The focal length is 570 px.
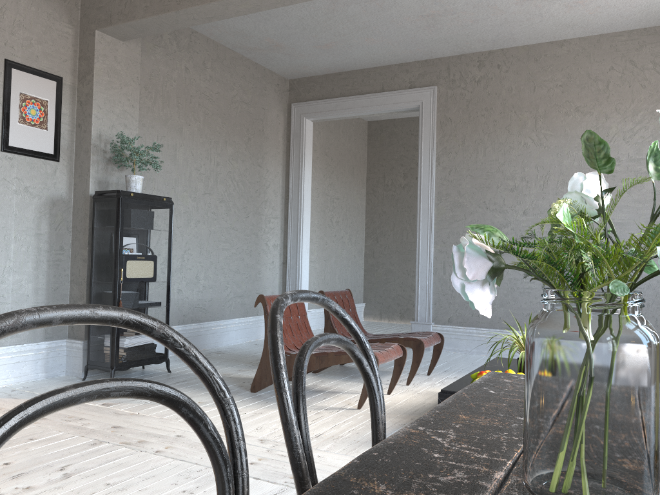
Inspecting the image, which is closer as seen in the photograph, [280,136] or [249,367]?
[249,367]

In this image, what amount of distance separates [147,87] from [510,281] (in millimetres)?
4082

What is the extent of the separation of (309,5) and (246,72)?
164cm

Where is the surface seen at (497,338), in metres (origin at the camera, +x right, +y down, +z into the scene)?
(1.51, 0.96, 6.03)

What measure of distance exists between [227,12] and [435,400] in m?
3.19

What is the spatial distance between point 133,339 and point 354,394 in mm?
1770

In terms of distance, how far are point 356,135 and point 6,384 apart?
20.5 feet

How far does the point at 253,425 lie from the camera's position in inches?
131

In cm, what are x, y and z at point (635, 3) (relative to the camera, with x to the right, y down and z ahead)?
(247, -214, 502)

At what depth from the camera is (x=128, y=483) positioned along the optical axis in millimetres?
2429

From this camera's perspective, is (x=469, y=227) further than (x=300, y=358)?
No

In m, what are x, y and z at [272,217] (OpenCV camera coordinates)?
(-1.02, -0.37, 7.12)

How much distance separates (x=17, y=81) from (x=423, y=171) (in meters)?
4.00

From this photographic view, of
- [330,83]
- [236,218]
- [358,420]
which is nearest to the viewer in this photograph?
[358,420]

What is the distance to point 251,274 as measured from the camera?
22.2ft

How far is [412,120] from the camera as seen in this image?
9116mm

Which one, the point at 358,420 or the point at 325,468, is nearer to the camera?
the point at 325,468

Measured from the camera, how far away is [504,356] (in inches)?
236

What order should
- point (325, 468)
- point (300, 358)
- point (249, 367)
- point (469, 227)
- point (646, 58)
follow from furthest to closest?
point (646, 58) > point (249, 367) > point (325, 468) > point (300, 358) > point (469, 227)

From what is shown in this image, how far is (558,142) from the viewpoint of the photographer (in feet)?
19.2

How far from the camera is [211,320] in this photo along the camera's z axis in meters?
6.13

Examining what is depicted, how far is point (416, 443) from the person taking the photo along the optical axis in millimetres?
776

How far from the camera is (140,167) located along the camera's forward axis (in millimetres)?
4758
